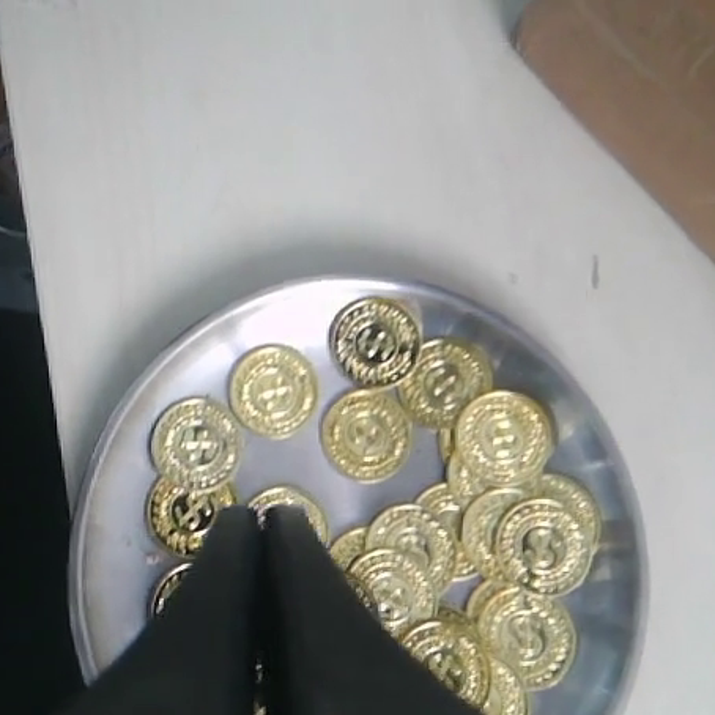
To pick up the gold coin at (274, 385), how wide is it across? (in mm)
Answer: 33 mm
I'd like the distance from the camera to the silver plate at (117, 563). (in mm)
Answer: 282 mm
